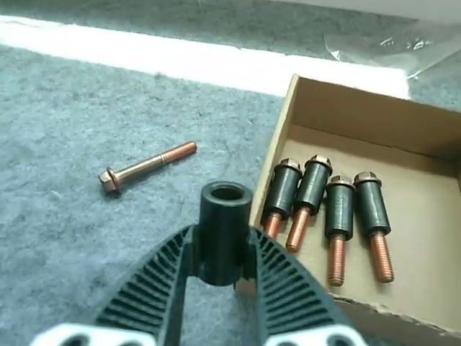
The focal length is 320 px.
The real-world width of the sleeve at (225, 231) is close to 1.8 cm.
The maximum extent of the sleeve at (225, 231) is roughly 4.0 cm.
